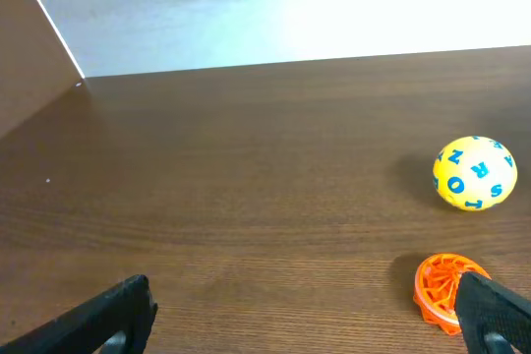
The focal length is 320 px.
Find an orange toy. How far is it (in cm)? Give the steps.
Position in the image: (441, 269)
Edges: (427, 322), (462, 256)
Apparent size = √((462 - 427)² + (322 - 256)²) = 75 px
Physical size ≈ 5.2 cm
Depth = focal length · physical size / apparent size = 320 · 5.2 / 75 = 22.2 cm
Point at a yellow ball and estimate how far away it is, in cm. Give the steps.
Position in the image: (474, 165)
Edges: (458, 206), (491, 139)
Apparent size = √((491 - 458)² + (206 - 139)²) = 75 px
Physical size ≈ 6.1 cm
Depth = focal length · physical size / apparent size = 320 · 6.1 / 75 = 26.0 cm
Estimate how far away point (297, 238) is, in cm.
29.0
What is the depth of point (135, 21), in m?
0.574
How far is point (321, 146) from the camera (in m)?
0.390
